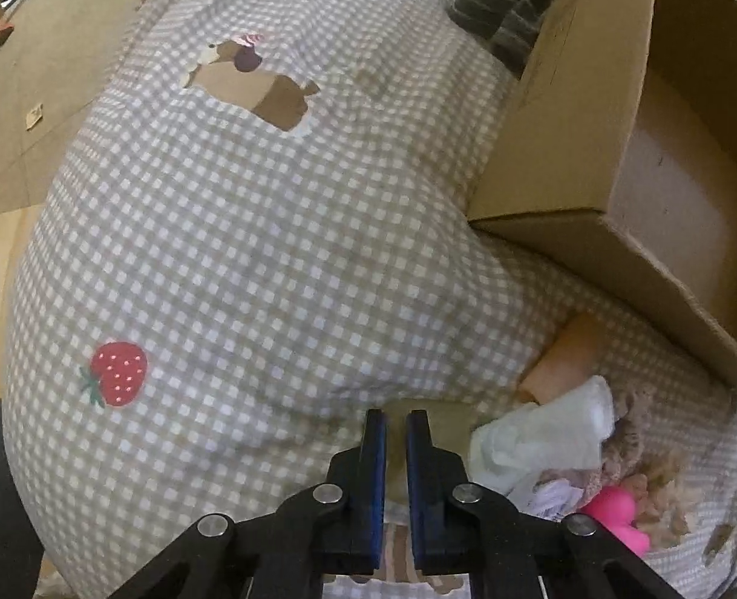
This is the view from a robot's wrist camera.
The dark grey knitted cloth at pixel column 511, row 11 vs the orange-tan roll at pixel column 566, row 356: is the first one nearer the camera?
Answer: no
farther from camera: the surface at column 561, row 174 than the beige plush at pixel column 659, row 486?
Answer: no
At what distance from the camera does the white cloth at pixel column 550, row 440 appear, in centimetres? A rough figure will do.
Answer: 11
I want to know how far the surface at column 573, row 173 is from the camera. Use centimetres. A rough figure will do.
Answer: 9
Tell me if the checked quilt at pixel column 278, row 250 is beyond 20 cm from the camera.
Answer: no
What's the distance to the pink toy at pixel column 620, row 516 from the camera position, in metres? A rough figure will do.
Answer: 0.13
